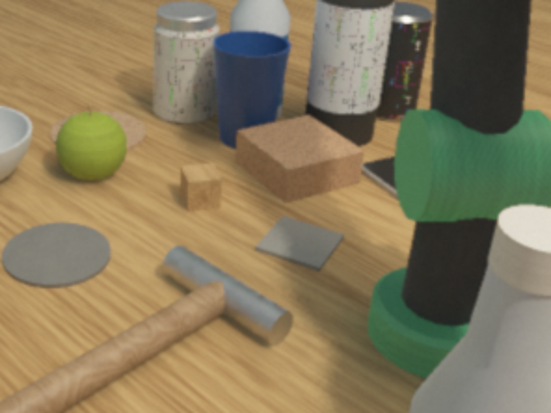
Measured from the camera, the cup at (248, 80) is 77 centimetres away.
The hammer at (66, 387) lies at roughly 48 centimetres from the camera.
The box at (298, 159) lies at roughly 73 centimetres from the camera.
From the viewpoint of this photo, point (125, 80) is 96 centimetres away.
